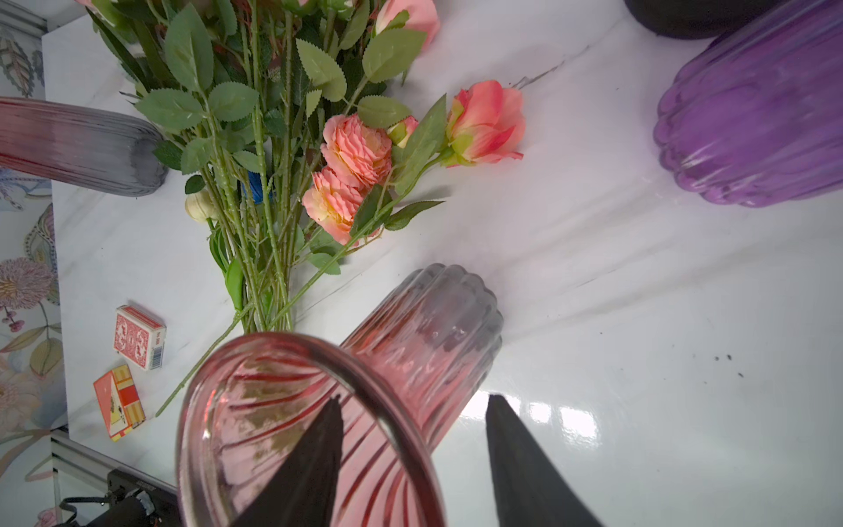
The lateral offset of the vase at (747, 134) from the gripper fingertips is 18.1 cm to the right.
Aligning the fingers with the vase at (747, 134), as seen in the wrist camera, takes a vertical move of 7.0 cm up.
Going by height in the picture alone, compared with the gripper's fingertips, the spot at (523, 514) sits lower.
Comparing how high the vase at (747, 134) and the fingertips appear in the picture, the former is higher.
